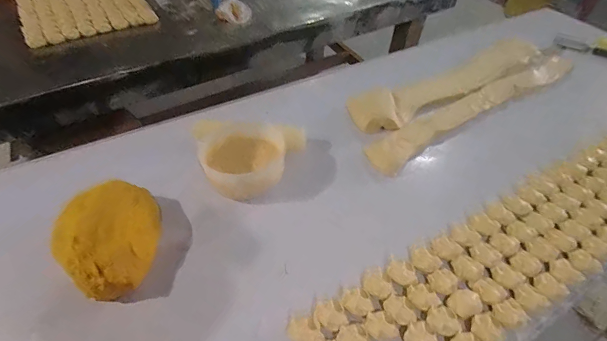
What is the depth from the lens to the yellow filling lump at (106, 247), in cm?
56.6
